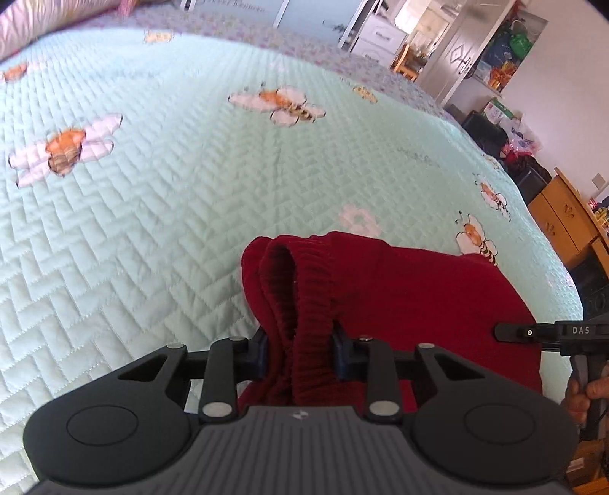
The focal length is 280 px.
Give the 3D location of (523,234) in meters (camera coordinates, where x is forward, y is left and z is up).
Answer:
(0.525, -0.542, 0.058)

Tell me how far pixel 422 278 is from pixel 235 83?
0.41 m

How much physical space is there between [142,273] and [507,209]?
30.29 inches

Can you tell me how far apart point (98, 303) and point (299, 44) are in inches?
43.09

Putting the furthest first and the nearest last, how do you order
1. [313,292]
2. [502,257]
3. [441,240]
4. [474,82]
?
[474,82], [502,257], [441,240], [313,292]

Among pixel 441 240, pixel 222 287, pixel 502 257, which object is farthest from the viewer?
pixel 502 257

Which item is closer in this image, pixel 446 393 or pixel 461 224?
pixel 446 393

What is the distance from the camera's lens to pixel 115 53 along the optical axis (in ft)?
1.16

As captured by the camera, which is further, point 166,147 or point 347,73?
point 347,73

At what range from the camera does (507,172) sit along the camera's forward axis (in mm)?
1286

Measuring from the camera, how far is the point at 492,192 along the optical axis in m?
0.59

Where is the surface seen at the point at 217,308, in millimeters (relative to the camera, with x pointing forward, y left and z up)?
(170, 51, -32)

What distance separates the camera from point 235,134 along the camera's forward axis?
29.6 centimetres

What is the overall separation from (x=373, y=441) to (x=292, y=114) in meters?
0.42

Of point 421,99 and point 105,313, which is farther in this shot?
point 421,99

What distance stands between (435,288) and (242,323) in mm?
153

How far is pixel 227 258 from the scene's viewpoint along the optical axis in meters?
0.20

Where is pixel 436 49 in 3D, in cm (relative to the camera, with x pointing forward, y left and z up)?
(220.1, -150.5, 229.2)

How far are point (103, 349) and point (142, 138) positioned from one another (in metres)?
0.21

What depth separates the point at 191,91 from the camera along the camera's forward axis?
33.0 centimetres

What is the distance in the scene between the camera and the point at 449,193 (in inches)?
17.29

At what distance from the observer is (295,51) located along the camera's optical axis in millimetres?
733

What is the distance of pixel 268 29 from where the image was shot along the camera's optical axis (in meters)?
0.90
